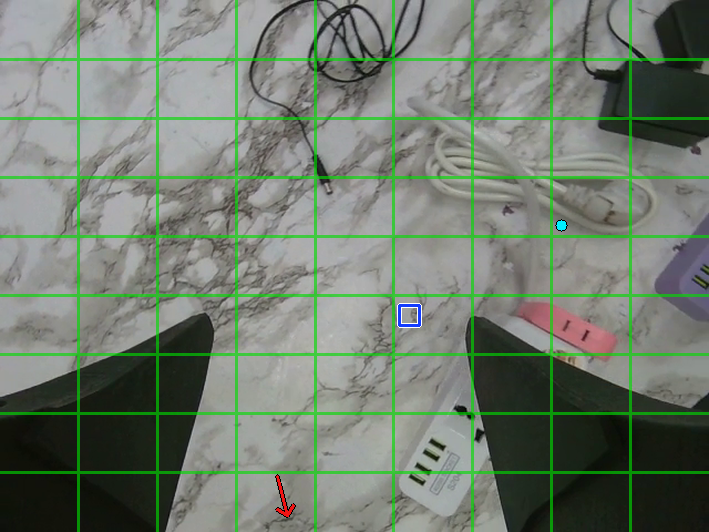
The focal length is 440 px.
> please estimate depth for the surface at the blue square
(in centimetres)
36.7
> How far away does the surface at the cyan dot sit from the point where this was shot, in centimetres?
35.4
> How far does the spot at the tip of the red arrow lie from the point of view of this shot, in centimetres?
37.4
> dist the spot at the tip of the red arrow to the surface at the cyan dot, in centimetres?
33.8
